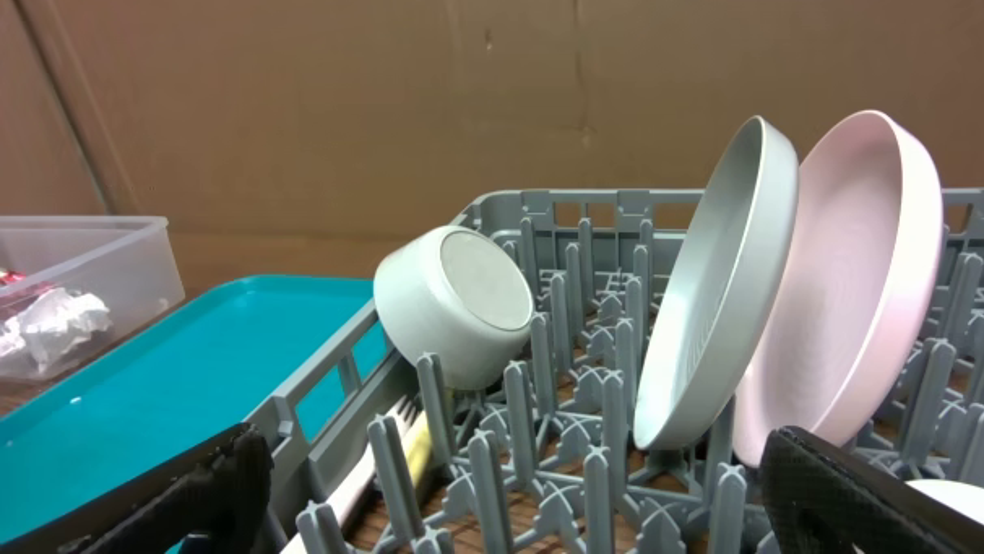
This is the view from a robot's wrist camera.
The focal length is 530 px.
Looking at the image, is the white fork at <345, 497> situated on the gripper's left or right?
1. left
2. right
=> 1. left
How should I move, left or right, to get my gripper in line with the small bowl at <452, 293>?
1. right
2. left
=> 2. left
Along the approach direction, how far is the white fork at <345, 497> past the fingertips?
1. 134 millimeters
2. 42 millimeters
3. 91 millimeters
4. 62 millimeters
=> 1. 134 millimeters
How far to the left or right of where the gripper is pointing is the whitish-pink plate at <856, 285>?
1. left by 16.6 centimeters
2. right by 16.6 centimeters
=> 2. right by 16.6 centimeters
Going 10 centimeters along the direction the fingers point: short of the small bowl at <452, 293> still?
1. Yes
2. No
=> 1. Yes
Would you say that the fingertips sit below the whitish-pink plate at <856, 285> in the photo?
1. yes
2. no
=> 1. yes
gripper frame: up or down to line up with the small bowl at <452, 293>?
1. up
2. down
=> 2. down
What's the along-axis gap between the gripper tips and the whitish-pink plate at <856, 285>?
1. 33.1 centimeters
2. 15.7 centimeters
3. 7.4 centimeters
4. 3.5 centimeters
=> 2. 15.7 centimeters
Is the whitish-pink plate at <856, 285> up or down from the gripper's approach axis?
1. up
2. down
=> 2. down
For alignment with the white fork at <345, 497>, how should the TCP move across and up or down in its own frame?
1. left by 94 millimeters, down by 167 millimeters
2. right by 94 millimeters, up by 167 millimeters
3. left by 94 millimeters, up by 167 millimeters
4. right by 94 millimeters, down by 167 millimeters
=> 1. left by 94 millimeters, down by 167 millimeters
